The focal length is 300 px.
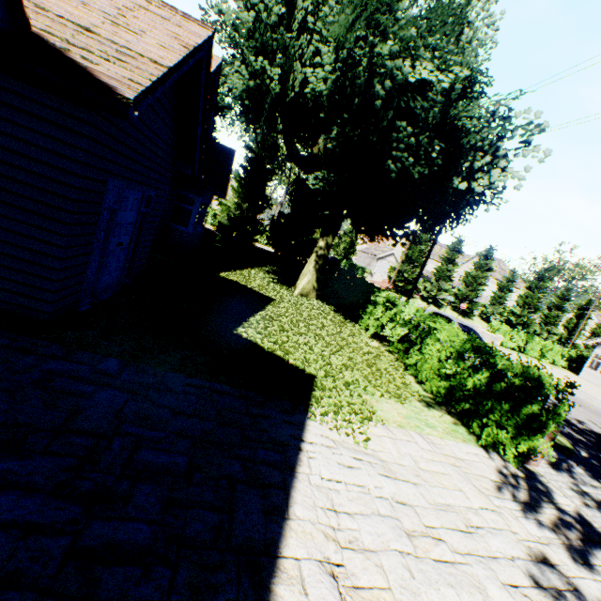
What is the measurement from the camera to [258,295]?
428 inches

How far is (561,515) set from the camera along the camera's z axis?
4613 mm

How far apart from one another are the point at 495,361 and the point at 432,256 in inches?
2445

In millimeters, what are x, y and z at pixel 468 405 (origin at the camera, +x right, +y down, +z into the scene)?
(3445, 2152, 6176)

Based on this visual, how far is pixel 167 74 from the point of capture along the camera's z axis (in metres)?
4.08

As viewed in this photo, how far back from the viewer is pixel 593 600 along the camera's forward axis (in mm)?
3258

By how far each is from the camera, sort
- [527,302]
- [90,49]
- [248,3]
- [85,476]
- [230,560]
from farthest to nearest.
[527,302], [248,3], [90,49], [85,476], [230,560]

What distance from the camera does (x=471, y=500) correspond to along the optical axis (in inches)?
163

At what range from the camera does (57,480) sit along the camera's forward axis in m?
2.41

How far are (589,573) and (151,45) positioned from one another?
891 centimetres

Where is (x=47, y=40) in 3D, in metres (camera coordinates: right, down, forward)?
(-2.85, -2.92, 3.38)

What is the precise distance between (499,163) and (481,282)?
4107cm

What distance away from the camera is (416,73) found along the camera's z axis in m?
7.07

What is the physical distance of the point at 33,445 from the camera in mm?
2605

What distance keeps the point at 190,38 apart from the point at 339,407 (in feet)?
21.8

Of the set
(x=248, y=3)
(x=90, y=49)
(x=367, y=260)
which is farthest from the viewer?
(x=367, y=260)

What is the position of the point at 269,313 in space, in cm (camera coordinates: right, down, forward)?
(-96, 40, 941)

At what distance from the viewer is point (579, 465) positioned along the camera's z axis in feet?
21.9

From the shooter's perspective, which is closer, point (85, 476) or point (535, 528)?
point (85, 476)

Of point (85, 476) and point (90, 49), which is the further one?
point (90, 49)

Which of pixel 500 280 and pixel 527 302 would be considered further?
pixel 500 280

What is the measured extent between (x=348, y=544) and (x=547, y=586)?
2.35 metres

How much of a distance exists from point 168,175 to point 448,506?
8725 millimetres
